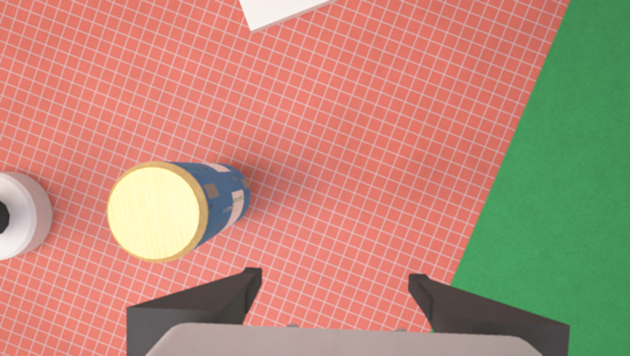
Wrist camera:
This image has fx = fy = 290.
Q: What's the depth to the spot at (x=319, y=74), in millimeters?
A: It's 300 mm away.
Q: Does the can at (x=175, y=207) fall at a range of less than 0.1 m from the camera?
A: No.
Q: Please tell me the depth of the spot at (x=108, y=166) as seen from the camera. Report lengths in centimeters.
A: Estimated at 30.9 cm.
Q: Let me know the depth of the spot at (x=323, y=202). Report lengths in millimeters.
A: Roughly 305 mm from the viewpoint.
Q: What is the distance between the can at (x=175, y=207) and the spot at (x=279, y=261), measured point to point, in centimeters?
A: Just about 15.0 cm.
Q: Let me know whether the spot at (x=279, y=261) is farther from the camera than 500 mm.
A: No.
